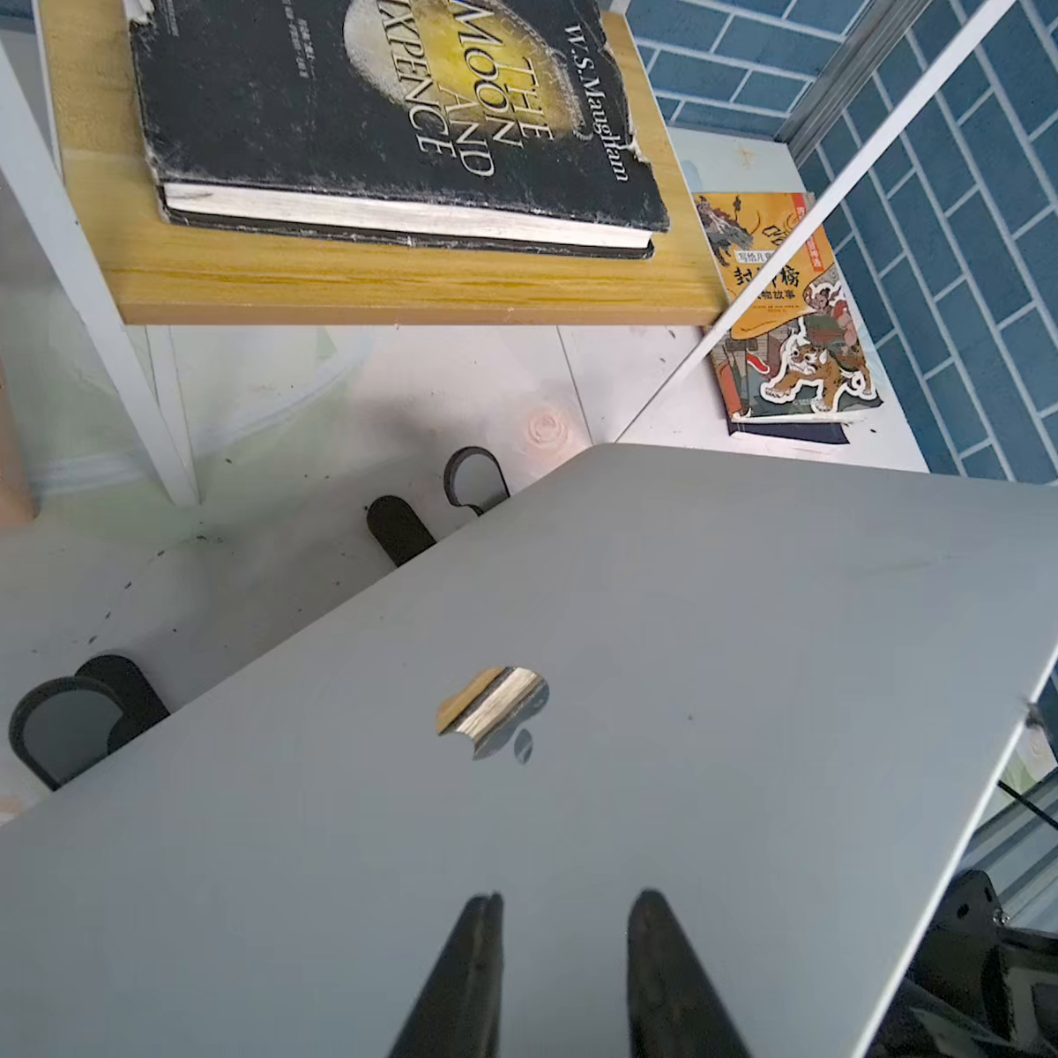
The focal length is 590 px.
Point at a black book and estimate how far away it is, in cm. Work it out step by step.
Position in the image: (417, 122)
Edge pixels: (143, 128), (633, 128)
Apparent size = 633 - 143 = 490 px
Physical size ~ 21.3 cm
Distance = focal length * physical size / apparent size = 590 * 21.3 / 490 = 25.6 cm
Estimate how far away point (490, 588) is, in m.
0.24
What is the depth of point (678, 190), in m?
0.33
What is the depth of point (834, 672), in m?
0.15
